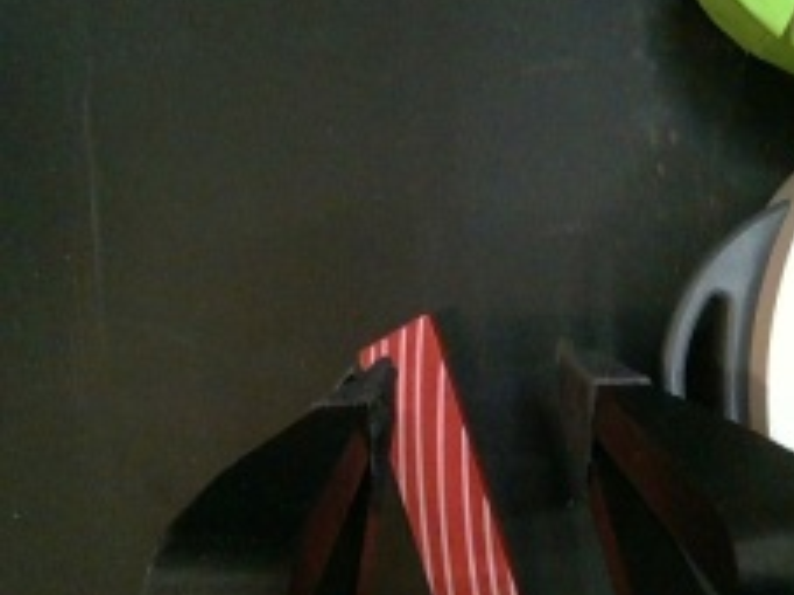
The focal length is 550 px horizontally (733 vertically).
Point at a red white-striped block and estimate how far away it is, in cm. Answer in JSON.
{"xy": [438, 477], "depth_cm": 17.2}
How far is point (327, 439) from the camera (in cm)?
10.0
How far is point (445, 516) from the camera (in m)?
0.171
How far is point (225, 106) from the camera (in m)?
0.206
